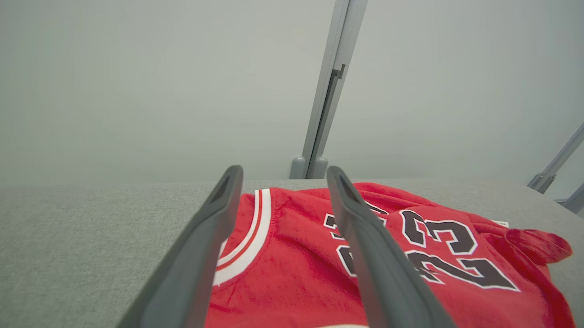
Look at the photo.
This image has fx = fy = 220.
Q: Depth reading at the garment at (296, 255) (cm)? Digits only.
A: 20.1
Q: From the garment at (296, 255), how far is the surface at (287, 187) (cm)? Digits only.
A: 15.1
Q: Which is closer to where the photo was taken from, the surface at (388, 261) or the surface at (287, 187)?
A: surface at (388, 261)
